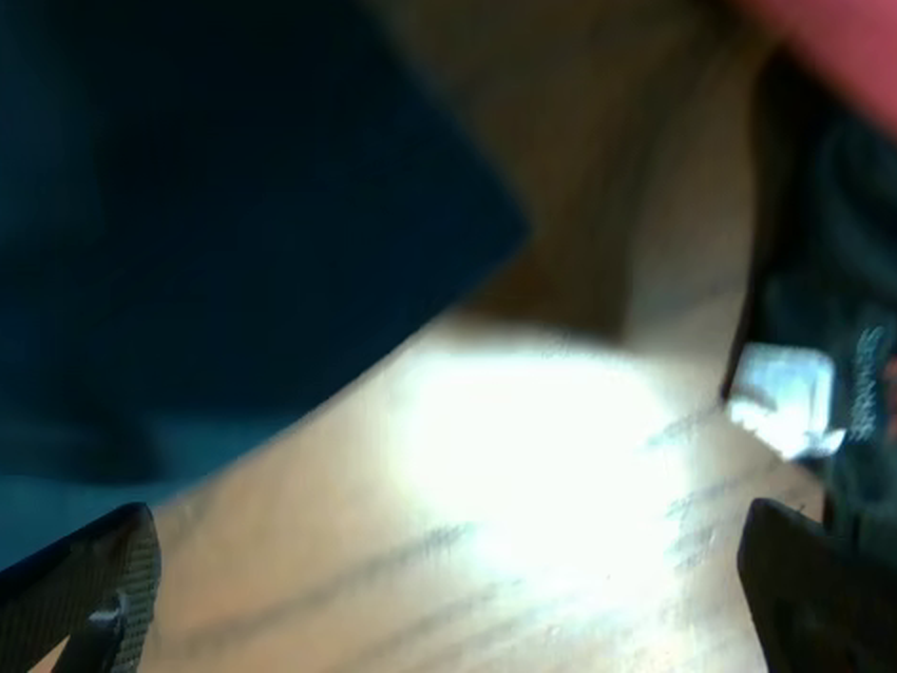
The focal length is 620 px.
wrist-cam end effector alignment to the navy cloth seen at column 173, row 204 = 0.05m left, 0.04m up
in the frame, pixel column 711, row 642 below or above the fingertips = below
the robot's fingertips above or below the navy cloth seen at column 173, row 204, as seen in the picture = below
